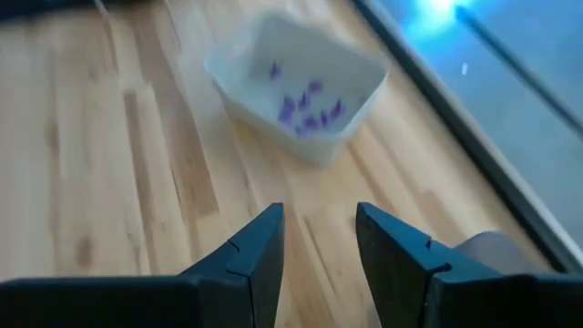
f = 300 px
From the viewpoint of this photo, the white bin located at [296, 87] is forty-three centimetres away.
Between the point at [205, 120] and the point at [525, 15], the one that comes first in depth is the point at [205, 120].
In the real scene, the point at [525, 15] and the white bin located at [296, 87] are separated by two hundred twenty-seven centimetres, point to point.
